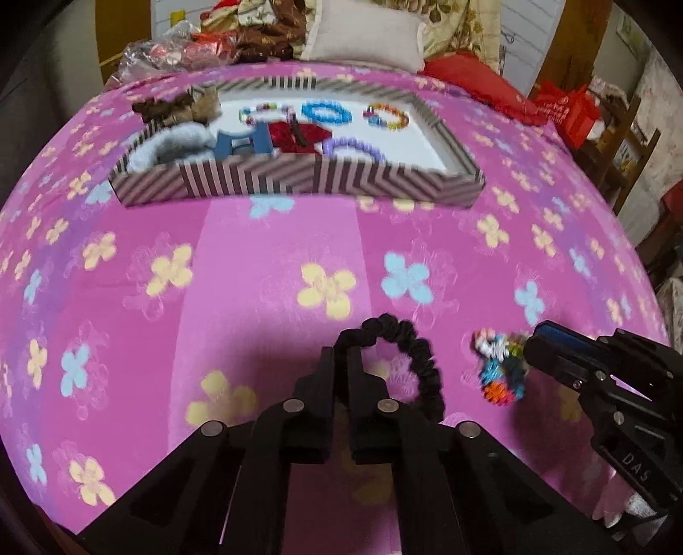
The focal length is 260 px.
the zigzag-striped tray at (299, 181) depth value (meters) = 0.18
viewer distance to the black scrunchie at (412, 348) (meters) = 0.14
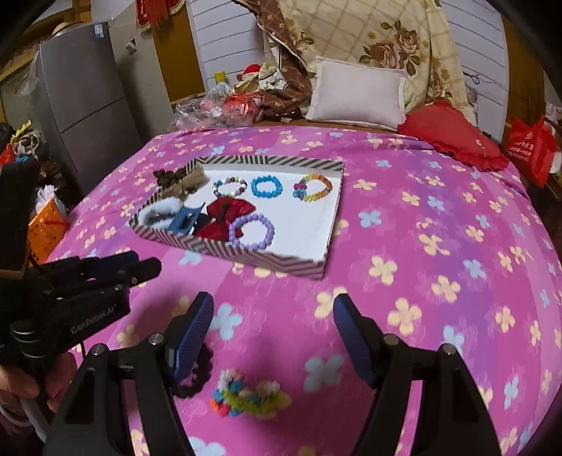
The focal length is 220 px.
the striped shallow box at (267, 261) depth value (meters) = 0.24
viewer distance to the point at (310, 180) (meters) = 0.37
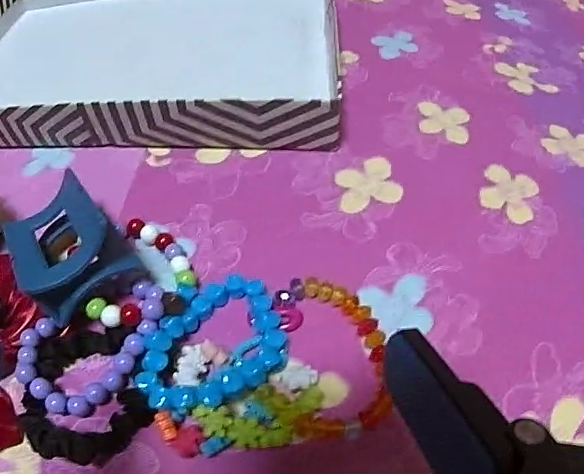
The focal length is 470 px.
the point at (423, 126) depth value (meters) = 0.27
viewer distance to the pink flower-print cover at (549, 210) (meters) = 0.23
